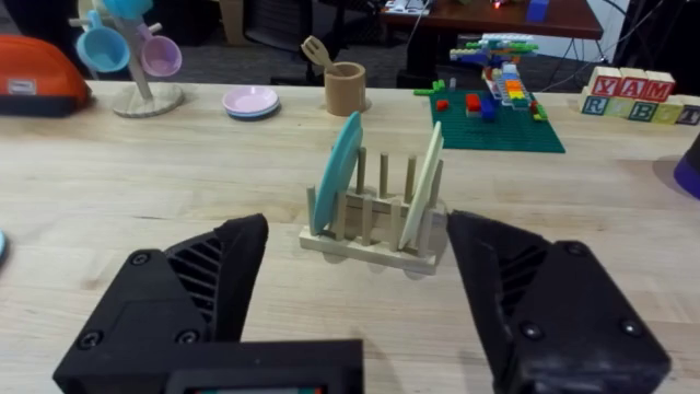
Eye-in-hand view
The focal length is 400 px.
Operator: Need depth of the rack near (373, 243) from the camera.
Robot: Approx. 36.7cm
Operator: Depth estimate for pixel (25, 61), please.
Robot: Approx. 54.4cm
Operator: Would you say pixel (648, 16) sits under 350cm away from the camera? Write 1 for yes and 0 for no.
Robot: 1
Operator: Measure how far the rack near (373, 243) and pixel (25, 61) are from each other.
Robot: Approx. 54.6cm
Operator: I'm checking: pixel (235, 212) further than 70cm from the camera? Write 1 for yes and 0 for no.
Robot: 0
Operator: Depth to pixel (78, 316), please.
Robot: Approx. 32.4cm
